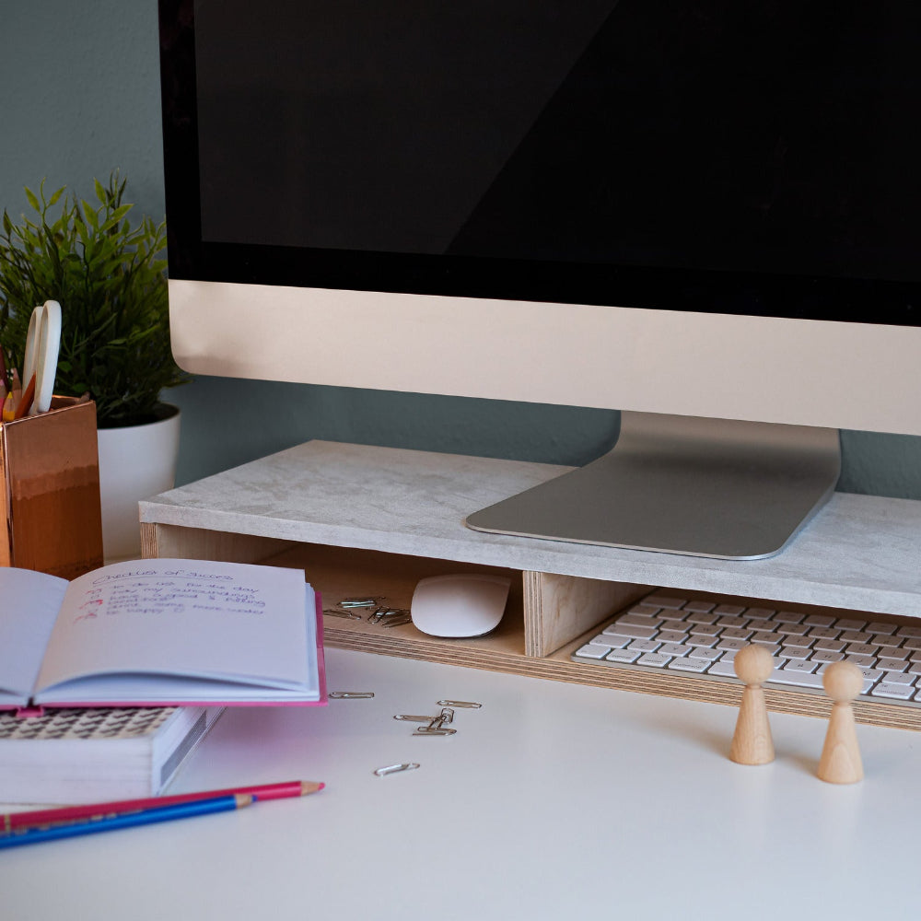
<question>Which of the monitor stand and the white plant pot is at the greater distance from the camera?</question>
<answer>the white plant pot</answer>
<question>Which of the scissors and the pink notebook cover at (x=204, y=702) is at the greater distance from the camera?</question>
<answer>the scissors</answer>
<question>Sanity check: how long is the monitor stand really? Roughly is fine.</question>
<answer>about 9 in</answer>
